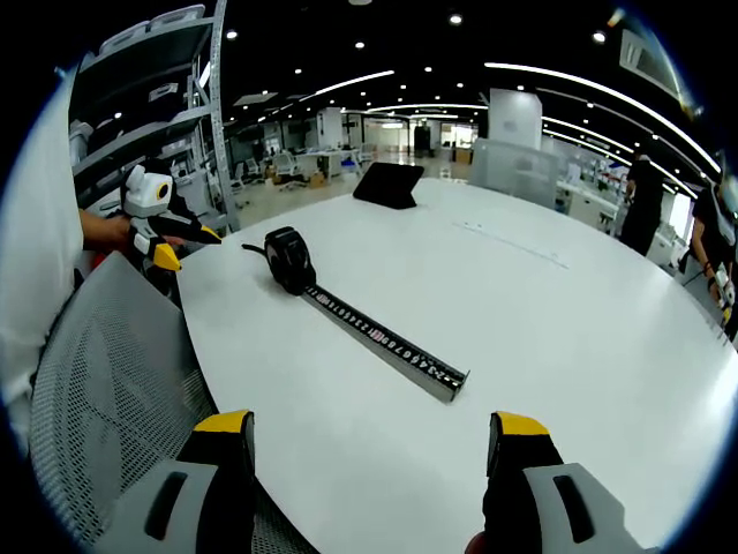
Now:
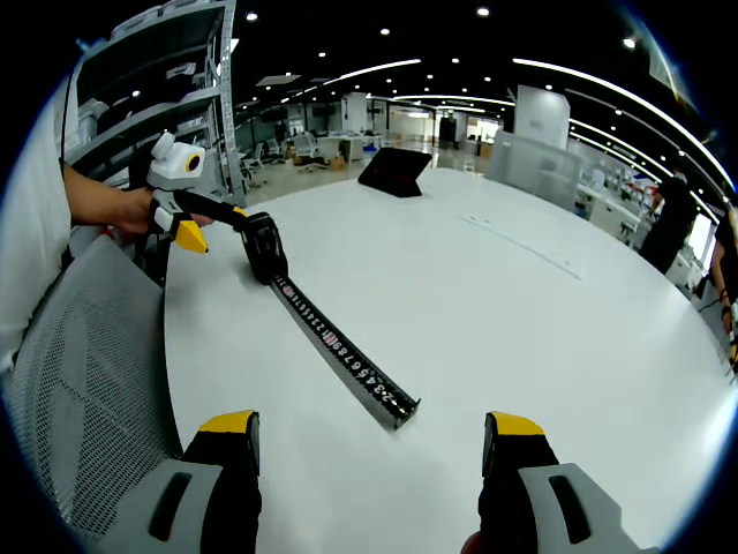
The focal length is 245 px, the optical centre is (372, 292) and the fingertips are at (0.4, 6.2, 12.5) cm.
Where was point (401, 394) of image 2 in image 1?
[451, 370]
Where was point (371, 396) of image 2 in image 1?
[427, 376]
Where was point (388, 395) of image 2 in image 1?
[440, 373]
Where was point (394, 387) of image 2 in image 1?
[445, 366]
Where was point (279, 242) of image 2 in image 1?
[307, 254]
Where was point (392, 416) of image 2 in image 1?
[449, 389]
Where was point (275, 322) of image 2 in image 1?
[311, 328]
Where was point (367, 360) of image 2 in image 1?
[415, 348]
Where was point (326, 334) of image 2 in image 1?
[372, 332]
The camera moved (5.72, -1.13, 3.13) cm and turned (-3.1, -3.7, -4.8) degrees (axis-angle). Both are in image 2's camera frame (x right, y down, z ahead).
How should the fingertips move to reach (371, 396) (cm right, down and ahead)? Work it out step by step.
Same point in image 1: (427, 376)
Lens distortion: small
Without the rotation = (427, 376) rotated by (3.1, 3.7, 4.8) degrees = (436, 368)
Disparity in x = 436 - 371 = 65 px
Pixels from centre = 436 - 372 = 64 px
Depth = (focal length * move right - pixels from centre * move ahead) / disparity = (245 * 5.72 - 64 * 3.13) / 65 = (1401.4 - 200.32) / 65 = 1201.08 / 65 = 18.5 cm
Right of the camera ≈ -0.1 cm
Down from the camera ≈ 8.4 cm
From the fingertips = (right, down, depth) - fingertips = (-0.1, 8.4, 18.5) - (0.4, 6.2, 12.5) = (-0.5, 2.2, 6.0) cm
Would closing now pinch that exact spot? no
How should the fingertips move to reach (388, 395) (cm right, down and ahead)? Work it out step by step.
Same point in image 1: (440, 373)
Lens distortion: too large to triangulate
Depth by eye ≈ 17.5 cm
Right of the camera ≈ 1.2 cm
Down from the camera ≈ 7.9 cm
From the fingertips = (right, down, depth) - fingertips = (1.2, 7.9, 17.5) - (0.4, 6.2, 12.5) = (0.8, 1.7, 5.0) cm
Would closing now pinch that exact spot? no
